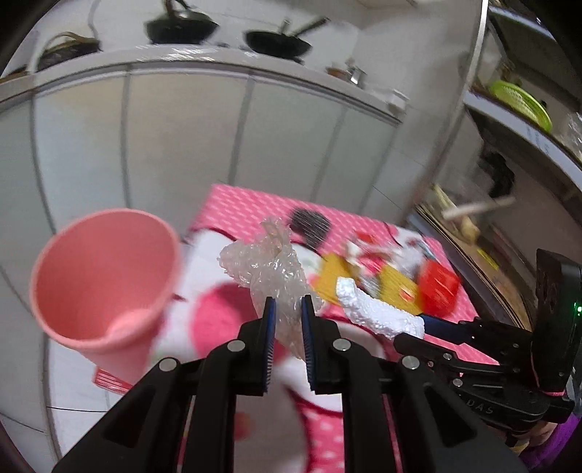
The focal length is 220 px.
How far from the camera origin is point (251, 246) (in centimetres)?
16.0

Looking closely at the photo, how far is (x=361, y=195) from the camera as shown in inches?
46.08

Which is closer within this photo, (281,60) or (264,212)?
(264,212)

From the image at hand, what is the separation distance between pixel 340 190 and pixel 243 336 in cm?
107.0

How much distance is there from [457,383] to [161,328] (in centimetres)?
23.6

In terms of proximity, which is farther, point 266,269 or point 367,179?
point 367,179

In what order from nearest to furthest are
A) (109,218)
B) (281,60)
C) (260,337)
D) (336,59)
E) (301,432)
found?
(260,337), (301,432), (109,218), (281,60), (336,59)

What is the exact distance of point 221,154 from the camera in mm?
702

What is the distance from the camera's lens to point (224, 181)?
0.78m

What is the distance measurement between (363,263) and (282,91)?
2.153ft

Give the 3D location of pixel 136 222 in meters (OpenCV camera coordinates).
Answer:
(-0.229, -0.037, 0.280)

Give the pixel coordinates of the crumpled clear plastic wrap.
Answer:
(269, 262)

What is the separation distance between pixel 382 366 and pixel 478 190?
66.8 centimetres

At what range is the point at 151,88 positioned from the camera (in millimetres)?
436

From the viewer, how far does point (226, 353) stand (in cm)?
7.1

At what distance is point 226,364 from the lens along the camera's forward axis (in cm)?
6.6

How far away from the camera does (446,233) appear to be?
0.48 m

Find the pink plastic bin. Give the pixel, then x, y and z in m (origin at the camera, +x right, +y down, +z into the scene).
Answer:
(98, 277), at (-0.329, 0.051, 0.280)

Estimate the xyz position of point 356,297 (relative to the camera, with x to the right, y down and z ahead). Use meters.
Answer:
(0.051, 0.038, 0.162)
